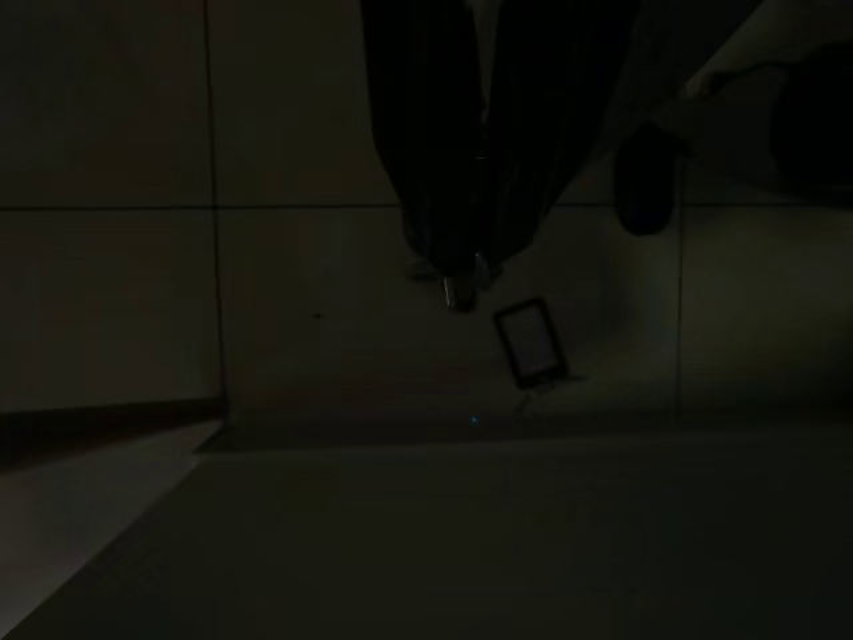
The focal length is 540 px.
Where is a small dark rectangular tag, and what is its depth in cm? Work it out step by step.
Location: (529, 344)
Opposite edges: (516, 305), (545, 384)
Apparent size = √((545 − 516)² + (384 − 305)²) = 84 px
Physical size ≈ 10.3 cm
Depth = focal length × physical size / apparent size = 540 × 10.3 / 84 = 66.2 cm
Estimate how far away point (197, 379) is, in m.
0.680
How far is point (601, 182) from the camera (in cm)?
66.5
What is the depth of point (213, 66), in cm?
63.1
